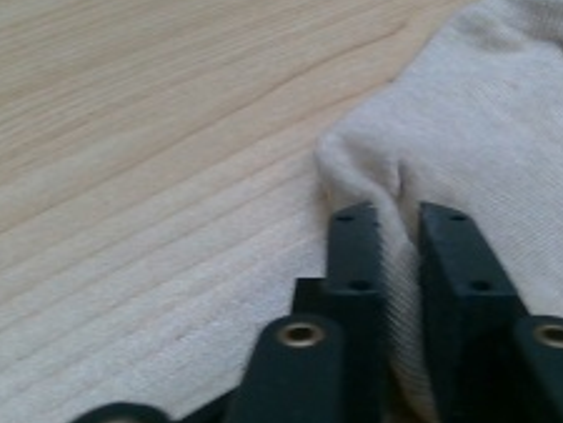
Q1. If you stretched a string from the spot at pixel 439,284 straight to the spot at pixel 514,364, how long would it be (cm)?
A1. 1.7 cm

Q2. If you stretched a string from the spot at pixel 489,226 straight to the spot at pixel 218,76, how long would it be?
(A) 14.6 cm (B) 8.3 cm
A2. B

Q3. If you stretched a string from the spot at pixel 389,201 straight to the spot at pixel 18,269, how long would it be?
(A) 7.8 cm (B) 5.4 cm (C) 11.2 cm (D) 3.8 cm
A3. A

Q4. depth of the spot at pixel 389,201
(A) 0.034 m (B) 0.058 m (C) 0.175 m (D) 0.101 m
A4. D

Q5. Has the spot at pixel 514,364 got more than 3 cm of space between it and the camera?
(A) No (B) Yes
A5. B

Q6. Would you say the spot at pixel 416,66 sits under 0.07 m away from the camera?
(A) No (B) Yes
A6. A

